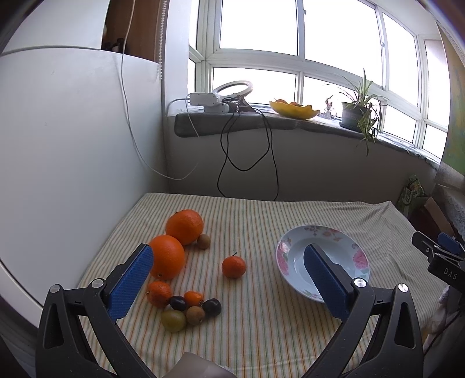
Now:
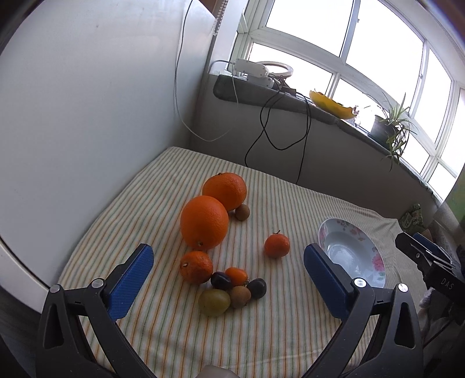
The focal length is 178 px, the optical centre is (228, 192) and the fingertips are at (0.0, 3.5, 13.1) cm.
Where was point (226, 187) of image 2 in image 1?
[179, 224]
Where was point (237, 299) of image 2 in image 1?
[191, 318]
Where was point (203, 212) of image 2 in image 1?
[156, 250]
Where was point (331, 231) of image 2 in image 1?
[297, 240]
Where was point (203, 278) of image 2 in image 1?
[162, 302]
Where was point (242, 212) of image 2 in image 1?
[202, 241]
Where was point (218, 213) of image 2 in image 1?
[169, 249]
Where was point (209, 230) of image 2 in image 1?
[163, 263]
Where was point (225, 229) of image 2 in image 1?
[180, 260]
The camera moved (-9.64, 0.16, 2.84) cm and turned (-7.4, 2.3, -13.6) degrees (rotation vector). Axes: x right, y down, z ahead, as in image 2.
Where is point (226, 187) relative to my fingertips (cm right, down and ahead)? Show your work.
Same point in image 1: (179, 224)
Lens distortion: small
Without the rotation = (179, 224) rotated by (7.4, -2.3, 13.6) degrees = (168, 188)
Shift in x = 168 − 226 = -58 px
Pixels from centre = 168 − 228 = -60 px
Depth = (focal length × move right − pixels from centre × move ahead) / shift = (178 × (-9.64) − (-60) × 2.84) / (-58) = (-1715.92 − (-170.4)) / (-58) = -1545.52 / (-58) = 26.6 cm
Right of the camera = (x − centre x) × depth / focal length = (226 − 228) × 26.6 / 178 = -0.3 cm
Down from the camera = (y − centre y) × depth / focal length = (187 − 192) × 26.6 / 178 = -0.7 cm
Offset = (right, down, depth) − fingertips = (-0.3, -0.7, 26.6) − (0.0, 3.5, 13.1) = (-0.3, -4.2, 13.5) cm
If I closed now, would that point be between the fingertips? no
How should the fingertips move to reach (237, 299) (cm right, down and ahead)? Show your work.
Same point in image 1: (191, 318)
Lens distortion: too large to triangulate
Depth ≈ 16.4 cm
Right of the camera ≈ 0.9 cm
Down from the camera ≈ 11.3 cm
Offset = (right, down, depth) − fingertips = (0.9, 11.3, 16.4) − (0.0, 3.5, 13.1) = (0.9, 7.8, 3.3) cm
If I closed now, would that point be between the fingertips? no
